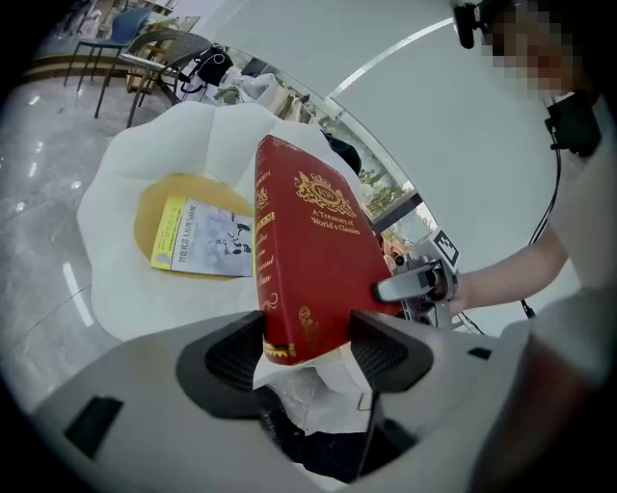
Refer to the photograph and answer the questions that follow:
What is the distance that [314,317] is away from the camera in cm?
8.7

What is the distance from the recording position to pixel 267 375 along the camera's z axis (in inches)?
8.71

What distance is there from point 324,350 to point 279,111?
0.954m

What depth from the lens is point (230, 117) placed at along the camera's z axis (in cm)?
38.4

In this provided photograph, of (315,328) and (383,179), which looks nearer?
(315,328)

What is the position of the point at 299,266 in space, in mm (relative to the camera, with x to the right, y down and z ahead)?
(-6, 15, 95)

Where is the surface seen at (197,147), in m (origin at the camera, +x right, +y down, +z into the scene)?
(-0.364, -0.319, 0.358)

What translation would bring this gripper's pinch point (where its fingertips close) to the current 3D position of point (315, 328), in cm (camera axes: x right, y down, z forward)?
(-0.3, 0.0, -2.6)

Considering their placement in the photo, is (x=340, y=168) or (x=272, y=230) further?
(x=340, y=168)

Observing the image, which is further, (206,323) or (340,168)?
(340,168)

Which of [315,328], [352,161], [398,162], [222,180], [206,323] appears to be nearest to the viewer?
[206,323]

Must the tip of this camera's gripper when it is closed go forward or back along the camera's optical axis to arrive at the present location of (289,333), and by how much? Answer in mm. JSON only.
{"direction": "back", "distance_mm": 35}

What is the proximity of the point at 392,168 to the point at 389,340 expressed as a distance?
1.309m

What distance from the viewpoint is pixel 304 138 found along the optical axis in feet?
1.507

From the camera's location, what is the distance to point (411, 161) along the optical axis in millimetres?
664

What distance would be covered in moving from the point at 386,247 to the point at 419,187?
0.420 metres

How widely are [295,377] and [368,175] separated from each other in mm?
1394

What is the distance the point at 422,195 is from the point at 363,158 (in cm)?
59.6

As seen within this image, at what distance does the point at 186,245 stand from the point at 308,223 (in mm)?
332

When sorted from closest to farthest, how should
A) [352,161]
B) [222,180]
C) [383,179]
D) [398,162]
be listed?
[222,180] → [352,161] → [398,162] → [383,179]

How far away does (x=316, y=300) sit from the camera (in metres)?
0.090

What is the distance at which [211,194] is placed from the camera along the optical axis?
403mm

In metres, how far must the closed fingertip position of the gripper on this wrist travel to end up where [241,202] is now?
0.489

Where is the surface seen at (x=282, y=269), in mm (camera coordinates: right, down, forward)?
(-16, 16, 90)

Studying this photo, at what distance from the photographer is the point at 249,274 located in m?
0.364

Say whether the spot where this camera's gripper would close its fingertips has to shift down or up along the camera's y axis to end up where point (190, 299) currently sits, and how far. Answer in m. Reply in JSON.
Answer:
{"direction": "down", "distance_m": 0.063}

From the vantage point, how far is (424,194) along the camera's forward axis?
703 millimetres
